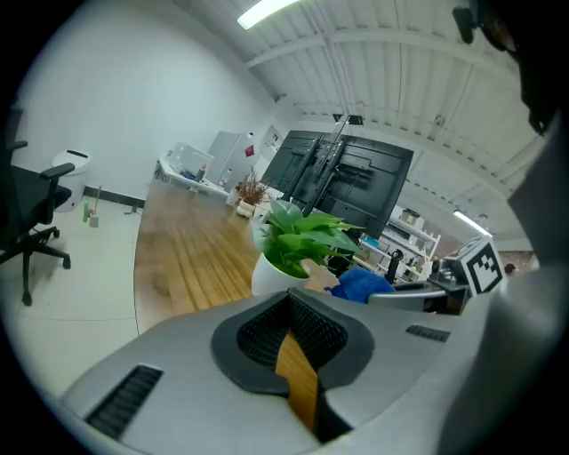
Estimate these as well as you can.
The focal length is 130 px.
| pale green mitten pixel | no pale green mitten in view |
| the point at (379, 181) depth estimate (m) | 0.72 |
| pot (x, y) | (270, 275) |
